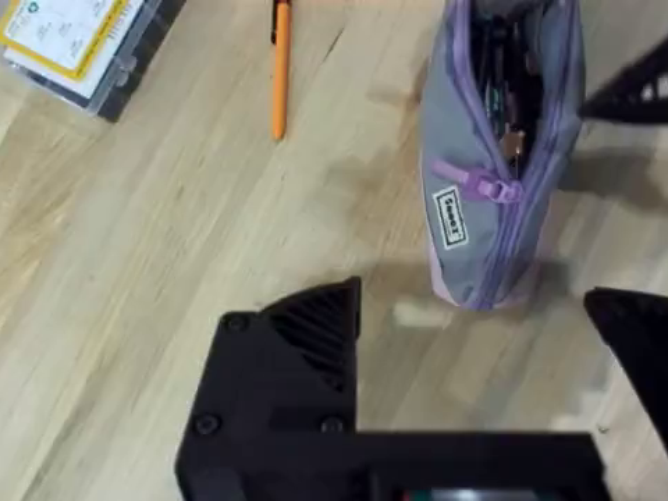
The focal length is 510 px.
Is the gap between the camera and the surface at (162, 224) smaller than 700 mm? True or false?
True
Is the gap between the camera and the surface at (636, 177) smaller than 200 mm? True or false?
False
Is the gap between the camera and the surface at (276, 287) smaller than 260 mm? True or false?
False
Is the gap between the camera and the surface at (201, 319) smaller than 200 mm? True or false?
False
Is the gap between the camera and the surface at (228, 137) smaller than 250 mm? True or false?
False
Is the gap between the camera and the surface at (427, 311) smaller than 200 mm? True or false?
False
